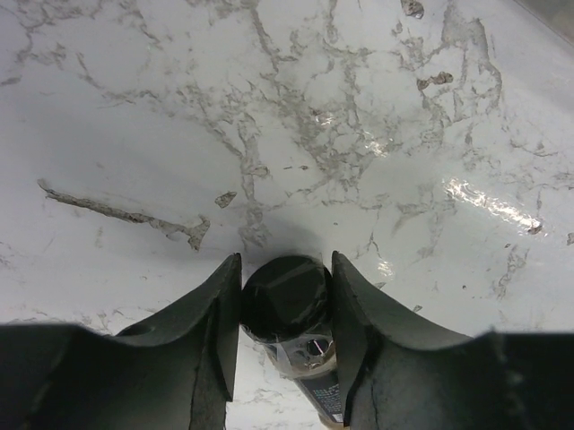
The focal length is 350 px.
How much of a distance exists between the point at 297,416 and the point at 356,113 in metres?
0.217

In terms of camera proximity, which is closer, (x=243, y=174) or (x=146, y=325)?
(x=146, y=325)

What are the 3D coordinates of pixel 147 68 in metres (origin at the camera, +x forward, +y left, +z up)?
(0.109, 0.045, 0.046)

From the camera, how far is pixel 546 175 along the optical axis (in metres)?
0.152

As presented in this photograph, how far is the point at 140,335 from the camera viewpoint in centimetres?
6.8

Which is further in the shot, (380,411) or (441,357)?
(380,411)

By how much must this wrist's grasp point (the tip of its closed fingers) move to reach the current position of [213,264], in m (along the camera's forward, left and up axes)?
(0.008, 0.033, -0.003)

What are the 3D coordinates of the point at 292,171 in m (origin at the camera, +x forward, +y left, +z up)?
(0.136, 0.000, 0.017)

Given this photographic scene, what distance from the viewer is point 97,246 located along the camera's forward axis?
0.144 meters

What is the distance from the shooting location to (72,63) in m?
0.105

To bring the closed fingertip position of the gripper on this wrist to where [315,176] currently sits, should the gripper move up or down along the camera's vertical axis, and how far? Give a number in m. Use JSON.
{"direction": "up", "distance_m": 0.034}

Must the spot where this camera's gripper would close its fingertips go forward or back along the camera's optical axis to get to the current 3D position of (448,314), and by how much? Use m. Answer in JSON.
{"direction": "forward", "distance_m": 0.051}

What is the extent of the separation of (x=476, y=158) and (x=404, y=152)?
32mm

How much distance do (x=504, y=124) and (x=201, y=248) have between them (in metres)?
0.132

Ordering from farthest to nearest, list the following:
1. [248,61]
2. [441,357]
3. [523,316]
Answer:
[523,316] → [248,61] → [441,357]

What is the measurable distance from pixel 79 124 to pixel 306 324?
10.5cm

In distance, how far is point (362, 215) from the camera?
0.152 m

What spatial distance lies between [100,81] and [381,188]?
10.8cm

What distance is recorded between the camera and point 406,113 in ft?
0.418

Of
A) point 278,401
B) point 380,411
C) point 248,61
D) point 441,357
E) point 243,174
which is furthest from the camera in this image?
point 278,401

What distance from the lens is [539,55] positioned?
12.1 centimetres

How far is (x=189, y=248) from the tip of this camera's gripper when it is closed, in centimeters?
4.2

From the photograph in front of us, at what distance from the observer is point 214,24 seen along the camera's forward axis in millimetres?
104

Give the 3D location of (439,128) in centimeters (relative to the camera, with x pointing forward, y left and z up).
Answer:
(13.3, -5.6, 3.3)

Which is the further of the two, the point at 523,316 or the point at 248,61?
the point at 523,316

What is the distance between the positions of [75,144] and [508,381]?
0.134m

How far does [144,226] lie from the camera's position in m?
0.142
